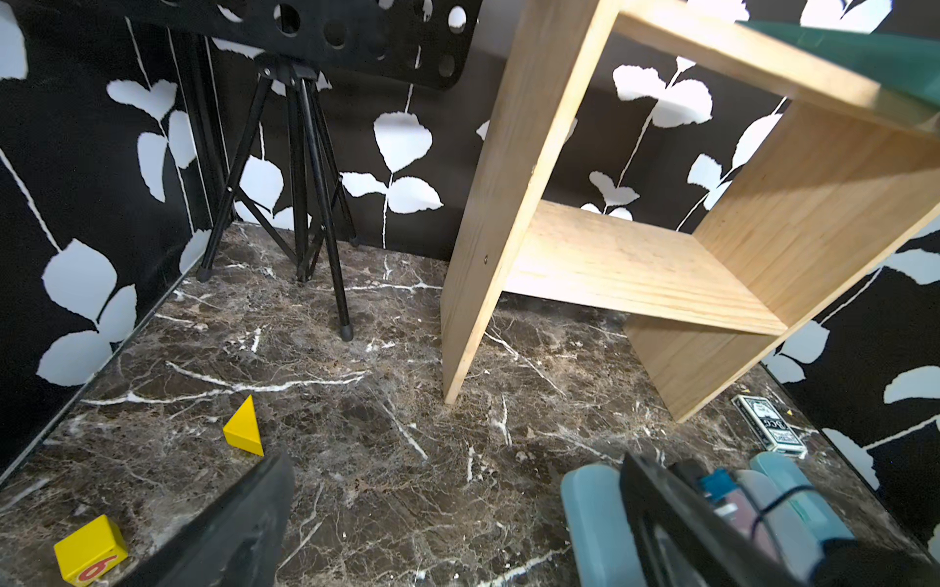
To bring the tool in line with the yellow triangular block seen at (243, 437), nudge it left.
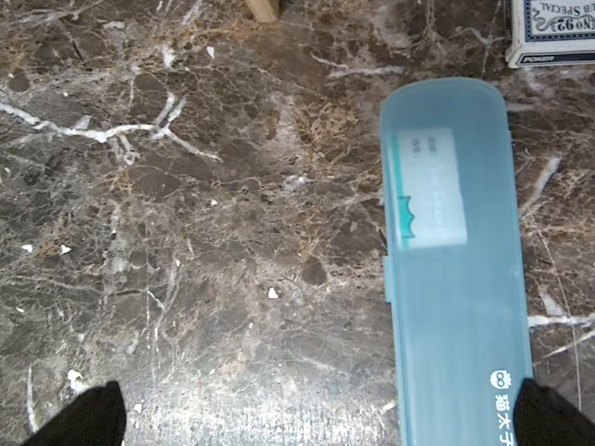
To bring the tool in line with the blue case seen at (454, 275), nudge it right.
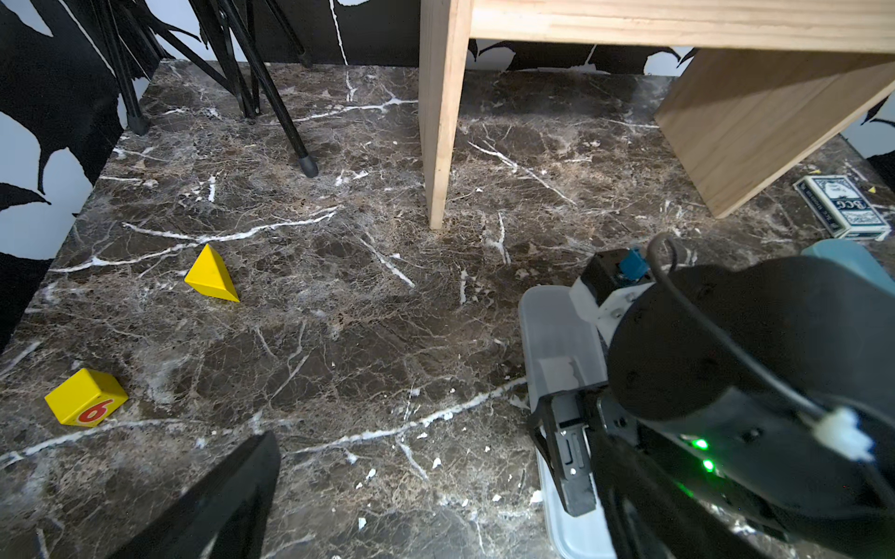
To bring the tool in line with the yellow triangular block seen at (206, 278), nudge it left.
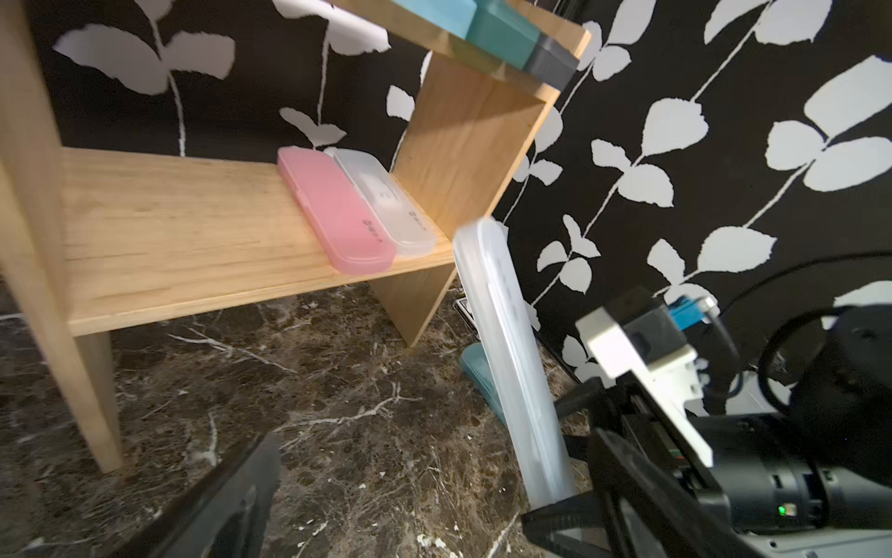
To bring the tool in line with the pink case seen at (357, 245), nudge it left.
